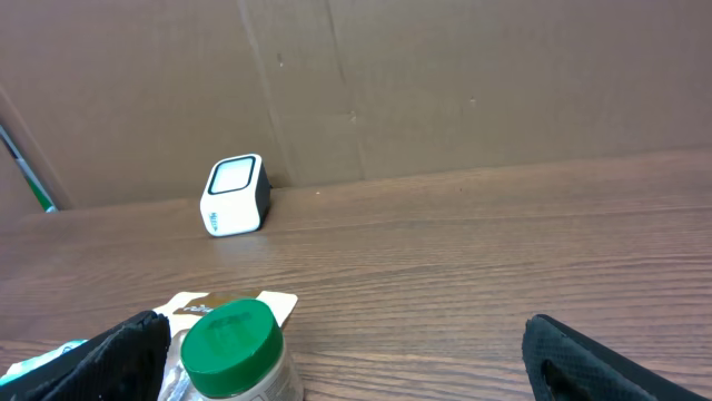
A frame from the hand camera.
How far apart are the spot at pixel (450, 207) and the spot at pixel (585, 49) in real space, point to point (inches)?
11.4
Straight-line distance, the spot at pixel (169, 213) to the spot at pixel (674, 203) (inches)?
31.4
Estimate how far from the lens the spot at pixel (394, 33) is. [inches]
21.4
Depth reading at the spot at pixel (169, 213) (inches)?
28.1
Which has more distance from the camera: the spot at pixel (278, 370) or the spot at pixel (674, 203)?
spot at pixel (674, 203)
